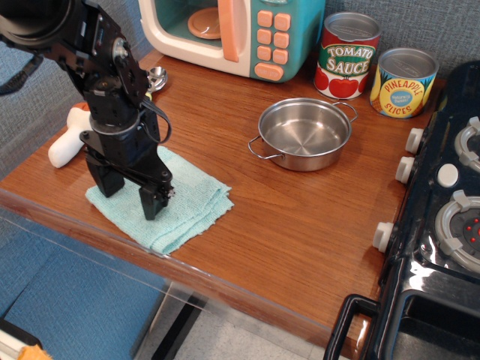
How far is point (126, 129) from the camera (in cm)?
36.3
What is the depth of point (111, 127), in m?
0.364
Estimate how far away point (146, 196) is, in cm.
40.4
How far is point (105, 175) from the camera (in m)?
0.439
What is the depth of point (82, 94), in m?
0.355
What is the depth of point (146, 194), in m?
0.401
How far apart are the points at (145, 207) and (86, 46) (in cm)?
17.2
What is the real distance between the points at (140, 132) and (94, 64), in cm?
9.9
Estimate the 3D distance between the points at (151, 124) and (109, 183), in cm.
8.9
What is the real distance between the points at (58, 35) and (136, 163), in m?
0.164
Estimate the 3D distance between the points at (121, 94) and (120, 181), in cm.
14.0
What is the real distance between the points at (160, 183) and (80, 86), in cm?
10.6
